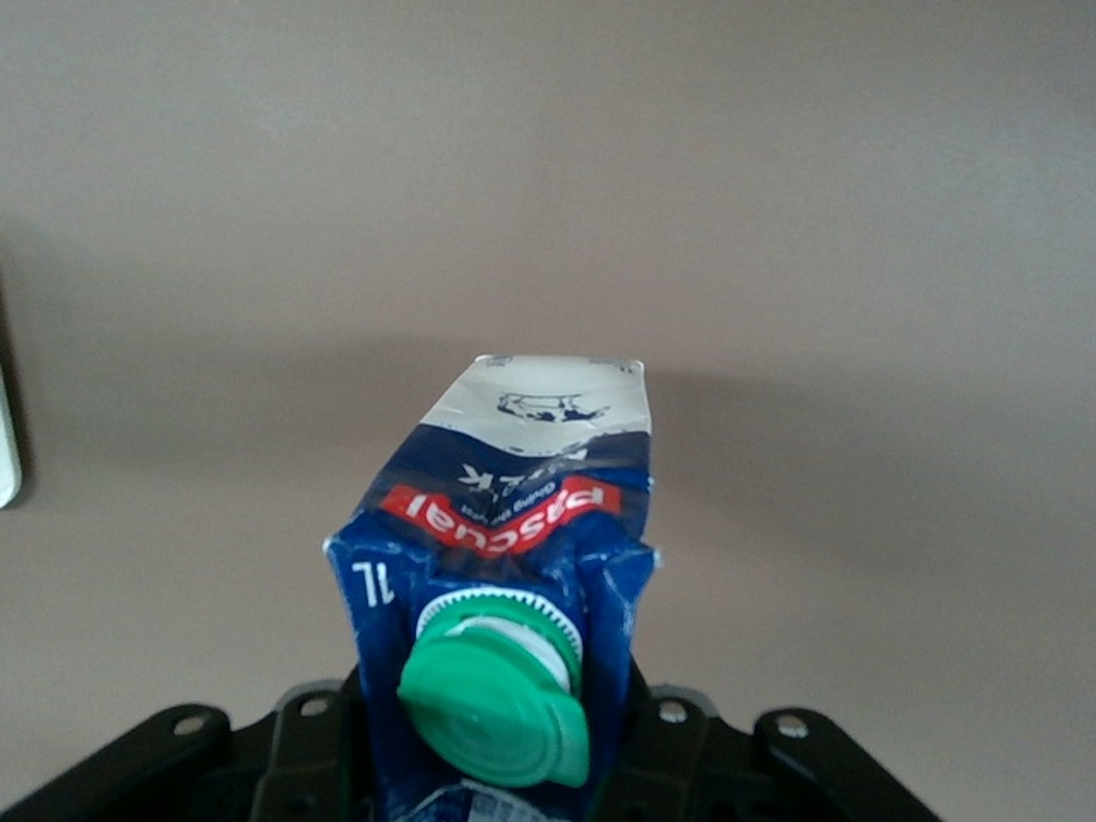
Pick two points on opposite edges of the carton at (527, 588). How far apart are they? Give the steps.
Physical size ≈ 5.5 cm
Edges: (341, 588), (644, 588)
Size in the image = 644 - 341 = 303 px
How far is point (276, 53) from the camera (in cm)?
40.7
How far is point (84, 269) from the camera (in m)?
0.451
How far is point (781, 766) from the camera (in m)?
0.100
